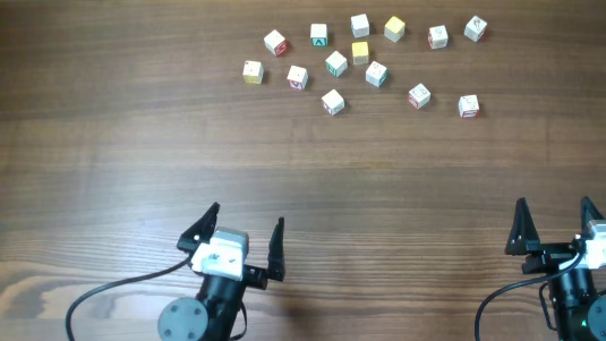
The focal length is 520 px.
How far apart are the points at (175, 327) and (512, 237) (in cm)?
45.5
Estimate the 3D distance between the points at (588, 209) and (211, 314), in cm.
52.8
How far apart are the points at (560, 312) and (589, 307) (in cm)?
8.8
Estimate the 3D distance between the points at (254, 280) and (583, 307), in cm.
41.2
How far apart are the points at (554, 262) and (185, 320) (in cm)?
46.0
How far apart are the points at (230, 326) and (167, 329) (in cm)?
10.6
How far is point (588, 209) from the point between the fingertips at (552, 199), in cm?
5.2
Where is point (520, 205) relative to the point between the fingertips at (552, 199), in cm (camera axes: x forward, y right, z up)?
-1.7, -5.1, -0.8
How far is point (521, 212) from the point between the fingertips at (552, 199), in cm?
5.9
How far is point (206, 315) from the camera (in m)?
0.587
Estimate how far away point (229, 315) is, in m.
0.670
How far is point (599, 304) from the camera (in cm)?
59.1
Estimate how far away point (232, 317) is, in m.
0.676
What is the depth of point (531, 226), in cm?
69.2
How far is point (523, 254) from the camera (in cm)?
70.3
